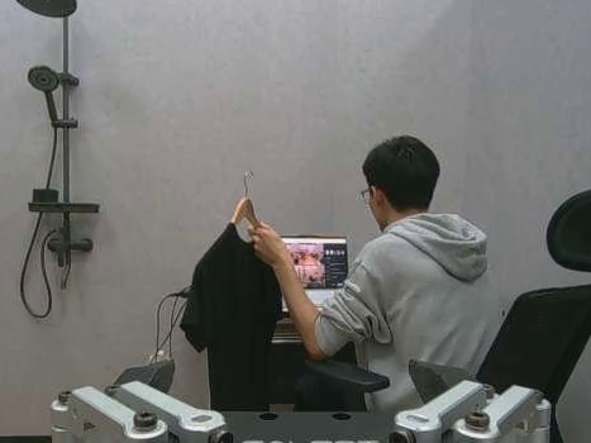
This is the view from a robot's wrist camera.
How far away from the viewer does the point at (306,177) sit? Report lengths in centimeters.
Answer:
227.7 centimeters
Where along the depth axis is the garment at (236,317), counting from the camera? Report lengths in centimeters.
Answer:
120.3 centimeters
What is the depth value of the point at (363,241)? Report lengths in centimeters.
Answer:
229.3 centimeters
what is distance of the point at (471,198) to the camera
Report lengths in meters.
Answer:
2.276 meters
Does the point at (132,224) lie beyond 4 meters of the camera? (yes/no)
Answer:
no
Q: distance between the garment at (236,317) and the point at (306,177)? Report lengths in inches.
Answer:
46.2 inches
